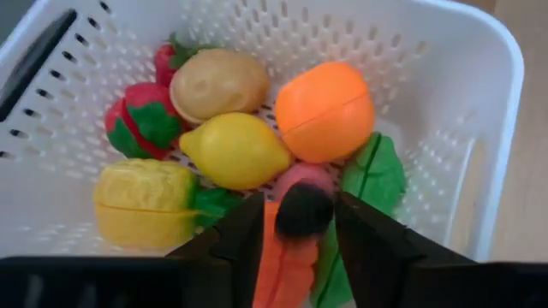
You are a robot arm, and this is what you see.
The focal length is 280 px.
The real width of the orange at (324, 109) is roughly 4.7 cm.
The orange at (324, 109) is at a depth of 13.0 cm.
